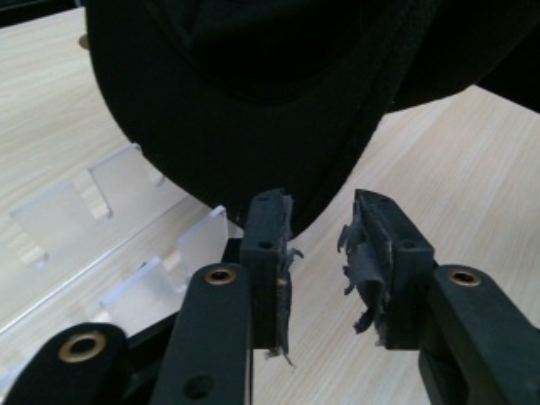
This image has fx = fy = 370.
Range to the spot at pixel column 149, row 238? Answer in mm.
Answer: approximately 239mm
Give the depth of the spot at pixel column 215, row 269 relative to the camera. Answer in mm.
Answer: approximately 74mm
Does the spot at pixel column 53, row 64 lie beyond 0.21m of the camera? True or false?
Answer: true
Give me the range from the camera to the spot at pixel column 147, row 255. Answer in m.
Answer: approximately 0.232m
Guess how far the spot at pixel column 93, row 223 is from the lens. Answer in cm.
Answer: approximately 20.6cm
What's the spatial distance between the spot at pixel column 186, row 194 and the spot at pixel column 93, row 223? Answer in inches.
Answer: approximately 2.8in
